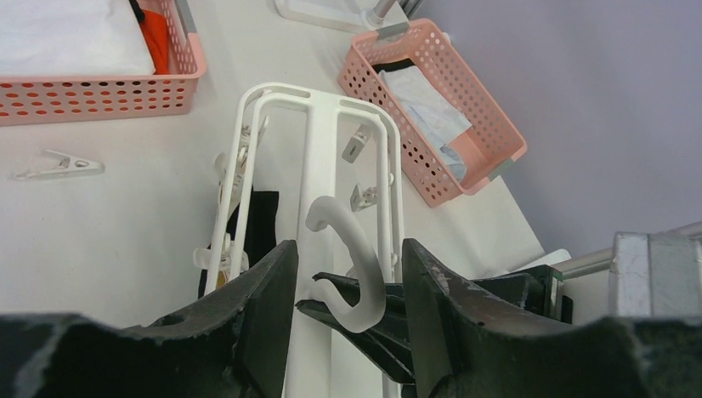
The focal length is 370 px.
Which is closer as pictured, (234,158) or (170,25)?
(234,158)

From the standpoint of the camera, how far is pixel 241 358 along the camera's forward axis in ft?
0.237

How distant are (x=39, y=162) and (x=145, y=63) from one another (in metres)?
0.152

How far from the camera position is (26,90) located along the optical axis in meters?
0.348

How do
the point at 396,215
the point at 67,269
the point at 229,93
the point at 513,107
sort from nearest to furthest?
the point at 396,215, the point at 67,269, the point at 229,93, the point at 513,107

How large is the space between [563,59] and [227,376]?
710 millimetres

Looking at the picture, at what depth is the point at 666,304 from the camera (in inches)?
4.32

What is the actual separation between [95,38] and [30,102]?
9.1cm

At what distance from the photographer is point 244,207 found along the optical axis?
25.1 centimetres

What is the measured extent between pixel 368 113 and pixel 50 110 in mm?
336

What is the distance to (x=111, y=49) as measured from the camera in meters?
0.392

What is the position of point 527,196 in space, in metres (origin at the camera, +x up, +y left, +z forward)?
(0.006, -0.351, 0.725)

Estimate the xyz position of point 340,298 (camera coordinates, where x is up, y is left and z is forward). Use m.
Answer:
(-0.053, 0.006, 0.196)

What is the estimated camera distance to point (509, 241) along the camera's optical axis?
2.106ft

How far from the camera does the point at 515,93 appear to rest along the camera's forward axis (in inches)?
27.00

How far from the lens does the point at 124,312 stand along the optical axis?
363mm

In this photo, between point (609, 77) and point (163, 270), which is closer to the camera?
point (163, 270)

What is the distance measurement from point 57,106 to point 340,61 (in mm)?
410

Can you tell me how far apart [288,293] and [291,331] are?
0.102 m

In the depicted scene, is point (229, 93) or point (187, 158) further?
point (229, 93)

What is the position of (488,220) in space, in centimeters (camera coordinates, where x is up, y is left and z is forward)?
(-3.8, -24.0, 63.7)

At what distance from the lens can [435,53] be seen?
67.9 cm

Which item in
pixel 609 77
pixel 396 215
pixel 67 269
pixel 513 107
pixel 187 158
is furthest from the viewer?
pixel 513 107
